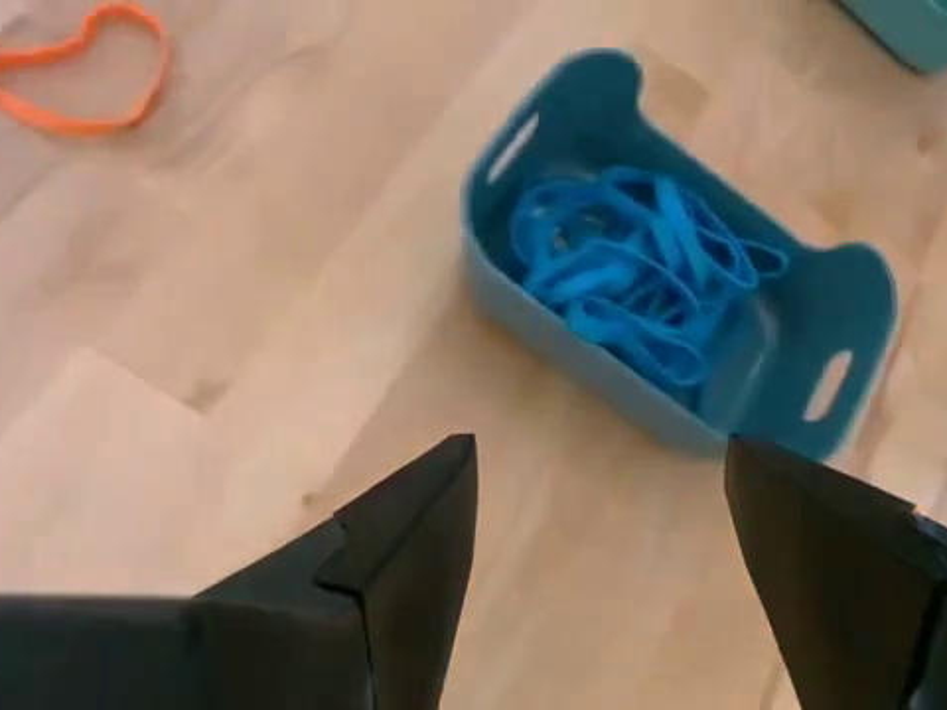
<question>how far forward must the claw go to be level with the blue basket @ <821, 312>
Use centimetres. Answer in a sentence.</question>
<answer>Counting only the direction the gripper points, the blue basket @ <821, 312> is ahead of the jaw tips by 15.8 centimetres.</answer>
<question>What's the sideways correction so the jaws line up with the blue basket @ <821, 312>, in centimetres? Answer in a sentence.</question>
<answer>Compared with the fingertips, the blue basket @ <821, 312> sits off to the side by 10.4 centimetres to the right.</answer>
